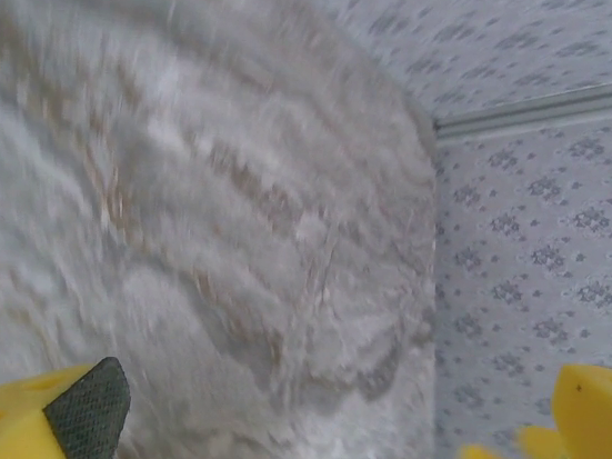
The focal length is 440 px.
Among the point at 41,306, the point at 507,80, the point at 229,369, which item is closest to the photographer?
the point at 41,306

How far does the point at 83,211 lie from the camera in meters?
0.26

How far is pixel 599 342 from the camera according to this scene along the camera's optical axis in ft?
2.02

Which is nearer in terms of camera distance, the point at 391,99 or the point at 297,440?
the point at 297,440

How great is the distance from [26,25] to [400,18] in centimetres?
41.6

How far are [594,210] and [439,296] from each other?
28.3cm

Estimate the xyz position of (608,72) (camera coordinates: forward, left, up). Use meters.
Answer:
(0.606, -0.442, 0.229)

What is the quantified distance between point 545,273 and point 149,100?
2.083ft

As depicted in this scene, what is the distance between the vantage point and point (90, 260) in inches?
10.26

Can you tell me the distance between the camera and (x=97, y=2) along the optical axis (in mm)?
271

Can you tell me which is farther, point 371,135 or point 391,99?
point 391,99

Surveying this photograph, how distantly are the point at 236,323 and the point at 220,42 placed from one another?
0.23 m

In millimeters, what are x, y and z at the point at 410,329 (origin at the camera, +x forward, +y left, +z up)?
(617, -149, -143)

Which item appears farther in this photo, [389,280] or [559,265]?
[559,265]

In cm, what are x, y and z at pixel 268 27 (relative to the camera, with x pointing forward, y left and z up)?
(40.1, 3.5, 18.7)

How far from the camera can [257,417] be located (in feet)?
1.19

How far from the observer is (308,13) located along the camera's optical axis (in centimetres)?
45.6

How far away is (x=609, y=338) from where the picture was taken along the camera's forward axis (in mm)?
608

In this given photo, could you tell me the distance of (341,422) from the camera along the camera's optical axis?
46.3 centimetres

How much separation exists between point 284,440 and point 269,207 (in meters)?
0.21

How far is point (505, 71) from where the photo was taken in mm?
625

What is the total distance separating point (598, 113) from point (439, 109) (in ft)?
0.82

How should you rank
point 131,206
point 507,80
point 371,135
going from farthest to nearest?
1. point 507,80
2. point 371,135
3. point 131,206
